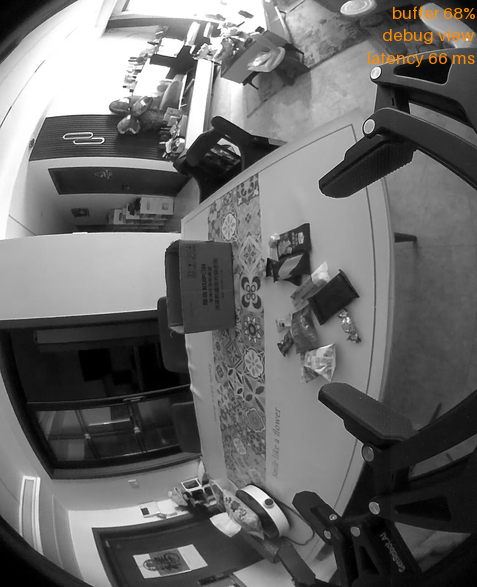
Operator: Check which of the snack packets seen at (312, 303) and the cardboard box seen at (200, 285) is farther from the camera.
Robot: the cardboard box
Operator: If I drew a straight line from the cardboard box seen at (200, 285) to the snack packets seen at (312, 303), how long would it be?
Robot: 11.2 in
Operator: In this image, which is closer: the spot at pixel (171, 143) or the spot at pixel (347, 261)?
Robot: the spot at pixel (347, 261)
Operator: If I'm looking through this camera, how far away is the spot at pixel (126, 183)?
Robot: 107.0 in
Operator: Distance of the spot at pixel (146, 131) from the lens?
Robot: 80.3 in
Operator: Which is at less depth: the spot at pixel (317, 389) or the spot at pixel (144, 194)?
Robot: the spot at pixel (317, 389)
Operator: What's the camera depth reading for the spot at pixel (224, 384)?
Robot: 27.6 in
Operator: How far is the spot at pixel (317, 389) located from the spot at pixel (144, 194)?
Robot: 149.3 in
